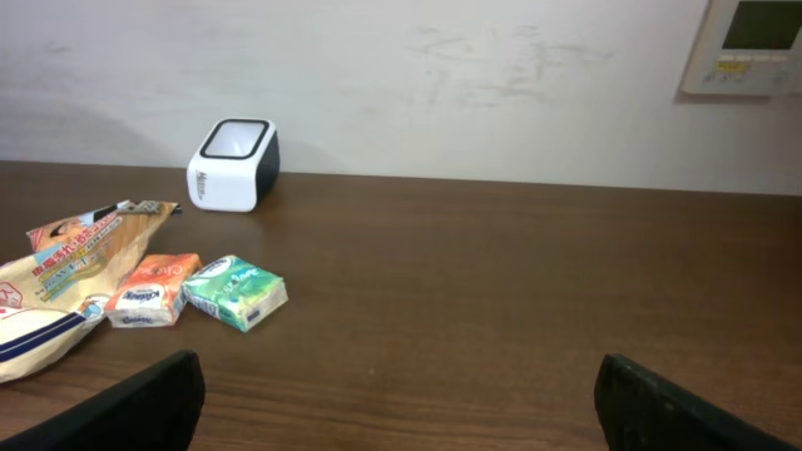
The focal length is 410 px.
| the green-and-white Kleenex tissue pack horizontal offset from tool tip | Left by 5.3 inches |
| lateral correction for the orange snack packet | Left |
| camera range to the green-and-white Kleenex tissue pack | 13.5 inches |
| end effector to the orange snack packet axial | 7.9 inches |
